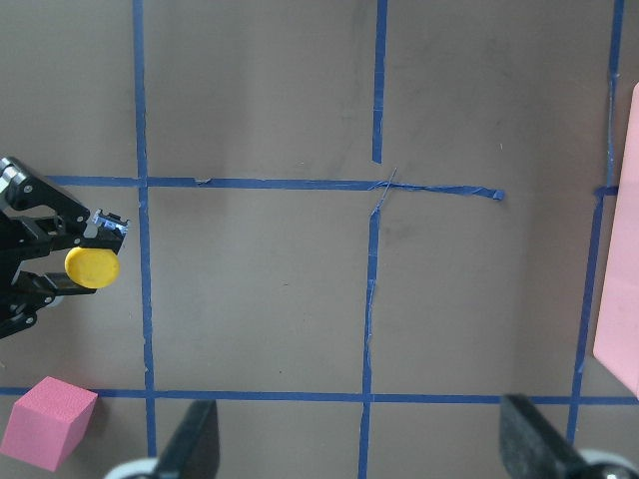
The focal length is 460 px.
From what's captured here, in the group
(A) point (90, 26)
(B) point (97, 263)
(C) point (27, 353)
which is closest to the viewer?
(B) point (97, 263)

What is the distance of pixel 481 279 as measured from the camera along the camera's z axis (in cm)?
49.9

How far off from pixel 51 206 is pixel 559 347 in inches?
20.03

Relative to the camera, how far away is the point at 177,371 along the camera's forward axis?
1.689 feet

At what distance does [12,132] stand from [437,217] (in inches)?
17.61

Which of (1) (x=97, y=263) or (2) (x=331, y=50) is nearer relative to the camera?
(1) (x=97, y=263)

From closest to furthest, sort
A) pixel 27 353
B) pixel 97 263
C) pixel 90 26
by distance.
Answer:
pixel 97 263, pixel 90 26, pixel 27 353

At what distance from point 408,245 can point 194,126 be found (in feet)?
0.835

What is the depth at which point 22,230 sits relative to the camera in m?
0.307

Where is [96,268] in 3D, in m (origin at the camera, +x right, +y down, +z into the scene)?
(-0.176, 0.022, 0.363)

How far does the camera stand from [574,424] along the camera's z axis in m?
0.527

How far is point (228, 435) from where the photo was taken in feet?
1.732

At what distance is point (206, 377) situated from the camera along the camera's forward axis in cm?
51.6

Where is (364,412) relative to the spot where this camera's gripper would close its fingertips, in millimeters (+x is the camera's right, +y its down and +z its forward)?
(38, 136, 363)

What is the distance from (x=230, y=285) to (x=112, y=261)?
150 mm

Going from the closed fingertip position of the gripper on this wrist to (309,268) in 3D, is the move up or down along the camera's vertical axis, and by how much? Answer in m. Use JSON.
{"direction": "up", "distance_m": 0.028}

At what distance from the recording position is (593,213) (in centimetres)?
48.7

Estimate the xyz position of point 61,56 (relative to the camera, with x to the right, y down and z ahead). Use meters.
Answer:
(-0.259, -0.184, 0.461)

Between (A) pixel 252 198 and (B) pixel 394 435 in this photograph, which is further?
(B) pixel 394 435

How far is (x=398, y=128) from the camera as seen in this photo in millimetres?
473

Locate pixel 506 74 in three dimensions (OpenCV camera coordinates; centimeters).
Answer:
(18.7, -16.7, 46.4)

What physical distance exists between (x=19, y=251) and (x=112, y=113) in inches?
8.62

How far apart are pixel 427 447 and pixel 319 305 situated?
0.210 metres

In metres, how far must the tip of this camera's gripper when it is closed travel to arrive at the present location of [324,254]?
0.337

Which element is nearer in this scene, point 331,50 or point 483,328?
point 331,50

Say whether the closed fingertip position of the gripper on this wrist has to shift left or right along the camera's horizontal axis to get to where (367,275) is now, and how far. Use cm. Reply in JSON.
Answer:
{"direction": "right", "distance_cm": 3.8}

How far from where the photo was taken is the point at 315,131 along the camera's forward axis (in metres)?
0.473
